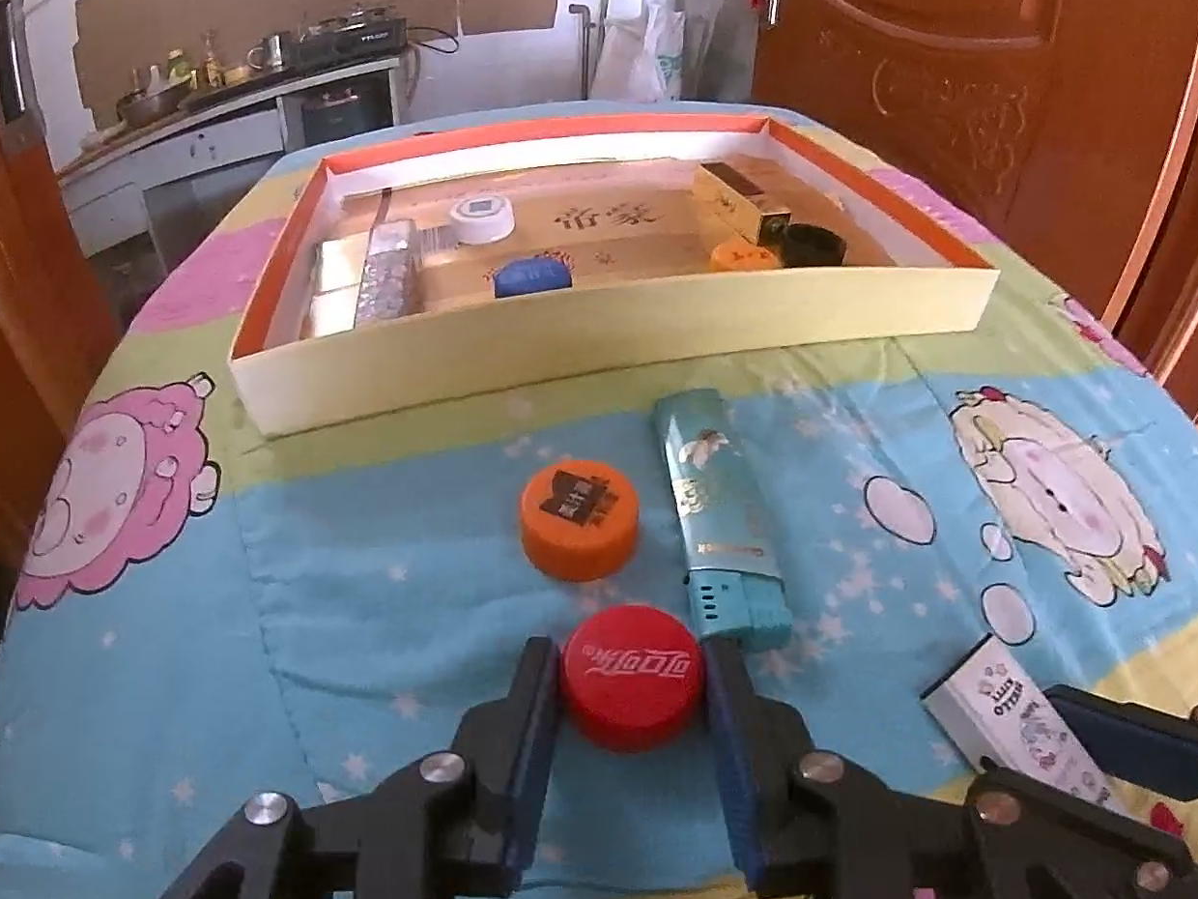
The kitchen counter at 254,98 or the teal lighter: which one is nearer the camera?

The teal lighter

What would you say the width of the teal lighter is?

22 mm

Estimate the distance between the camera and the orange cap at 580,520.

140 mm

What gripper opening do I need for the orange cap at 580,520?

28 mm

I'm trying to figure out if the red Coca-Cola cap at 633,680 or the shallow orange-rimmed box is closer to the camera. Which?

The red Coca-Cola cap

